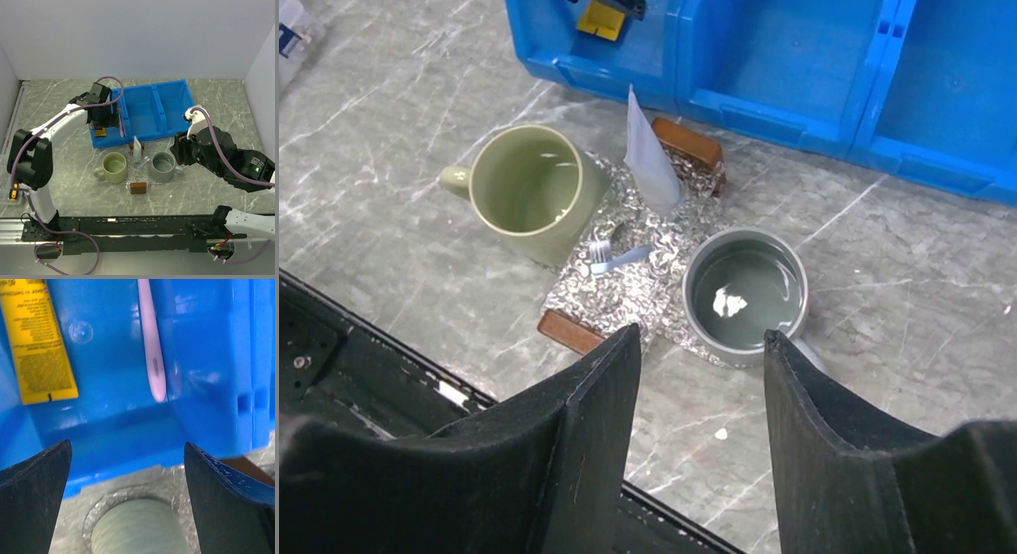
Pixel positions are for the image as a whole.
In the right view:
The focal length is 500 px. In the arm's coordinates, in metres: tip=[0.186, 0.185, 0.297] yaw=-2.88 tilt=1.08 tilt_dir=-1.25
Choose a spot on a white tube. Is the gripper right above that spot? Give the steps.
White tube: pixel (650, 156)
Where the gripper would land: (744, 363)
Gap right in the image ≈ -0.056 m
Gap up in the image ≈ 0.132 m
Image right, in the arm's axes = (cos(yaw), sin(yaw)) = (cos(-2.88), sin(-2.88)) = (-0.966, -0.259)
Image up, in the arm's axes = (-sin(yaw), cos(yaw)) = (0.259, -0.966)
Move = gap right * image right + gap up * image up = -0.056 * (-0.966, -0.259) + 0.132 * (0.259, -0.966) = (0.088, -0.113) m
Goal = tip + move = (0.186, 0.185) + (0.088, -0.113) = (0.274, 0.072) m
Length of the move = sqrt(0.088^2 + (-0.113)^2) = 0.143 m
Lined up (within 0.02 m)? 0.143 >= 0.02, so no
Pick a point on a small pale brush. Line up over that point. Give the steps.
Small pale brush: pixel (607, 263)
Where the gripper would land: (744, 363)
Gap right in the image ≈ -0.106 m
Gap up in the image ≈ 0.076 m
Image right, in the arm's axes = (cos(yaw), sin(yaw)) = (cos(-2.88), sin(-2.88)) = (-0.966, -0.259)
Image up, in the arm's axes = (-sin(yaw), cos(yaw)) = (0.259, -0.966)
Move = gap right * image right + gap up * image up = -0.106 * (-0.966, -0.259) + 0.076 * (0.259, -0.966) = (0.122, -0.046) m
Goal = tip + move = (0.186, 0.185) + (0.122, -0.046) = (0.308, 0.139) m
Length of the move = sqrt(0.122^2 + (-0.046)^2) = 0.130 m
Lined up before the move (within 0.02 m)? 0.130 >= 0.02, so no
